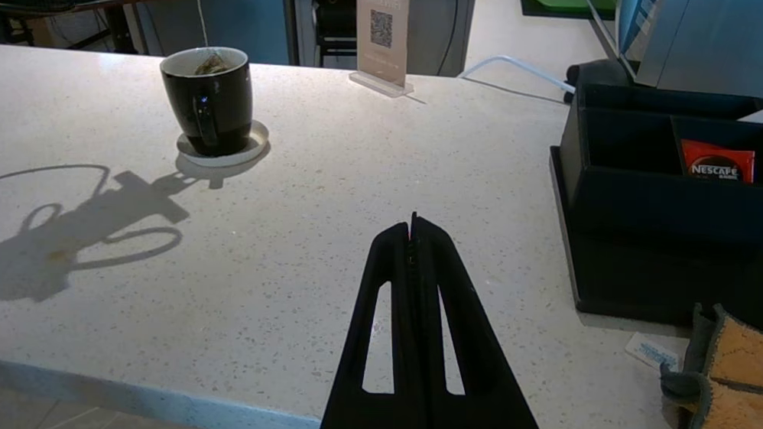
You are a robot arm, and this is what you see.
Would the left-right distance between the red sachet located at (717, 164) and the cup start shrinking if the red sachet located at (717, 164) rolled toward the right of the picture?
No
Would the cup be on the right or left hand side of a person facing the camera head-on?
Right
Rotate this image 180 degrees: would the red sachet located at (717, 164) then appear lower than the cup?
No
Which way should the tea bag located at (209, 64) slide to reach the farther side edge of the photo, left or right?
Right
